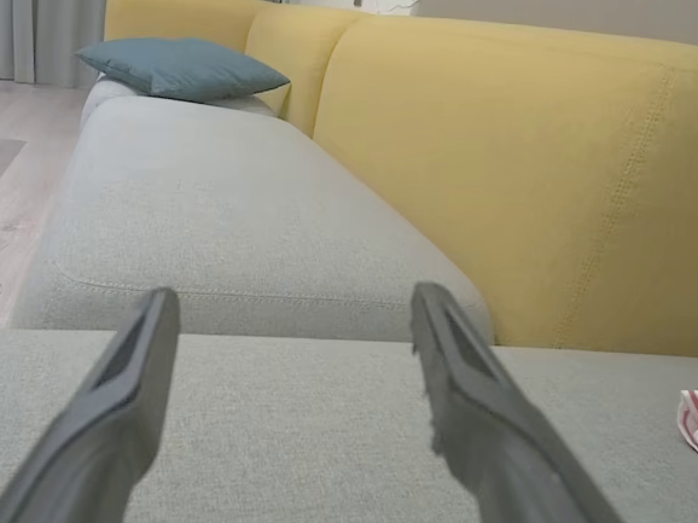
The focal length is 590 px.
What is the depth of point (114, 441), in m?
0.076
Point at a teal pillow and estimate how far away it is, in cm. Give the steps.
Position in the image: (186, 68)
Edges: (93, 67), (279, 73)
Size in pixels = sqrt((279 - 93)^2 + (73 - 67)^2) = 186 px
Physical size: about 56.4 cm
Depth = focal length * physical size / size in pixels = 590 * 56.4 / 186 = 178.9 cm
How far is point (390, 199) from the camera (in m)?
1.163
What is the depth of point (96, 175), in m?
0.875
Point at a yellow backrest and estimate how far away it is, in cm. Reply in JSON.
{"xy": [594, 158], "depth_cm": 67.7}
